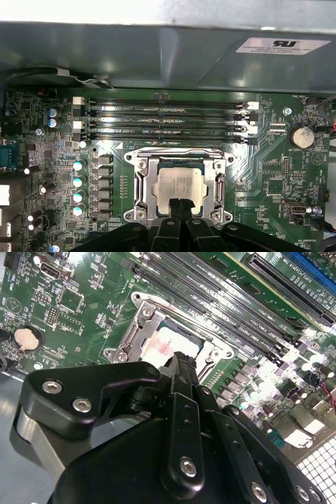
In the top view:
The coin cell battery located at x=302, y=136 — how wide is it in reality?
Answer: 2.3 cm
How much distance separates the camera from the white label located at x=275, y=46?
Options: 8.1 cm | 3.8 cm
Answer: 8.1 cm
